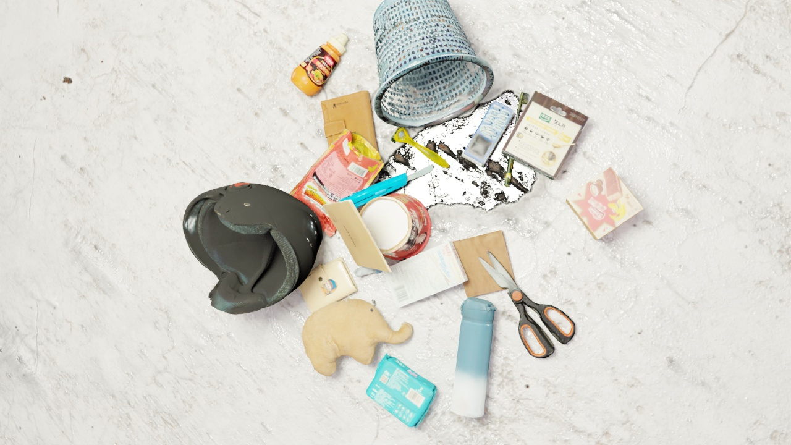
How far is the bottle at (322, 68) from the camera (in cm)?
119.4
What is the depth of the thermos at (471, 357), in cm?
108.4
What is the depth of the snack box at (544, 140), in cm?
105.9
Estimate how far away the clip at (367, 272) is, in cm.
117.1
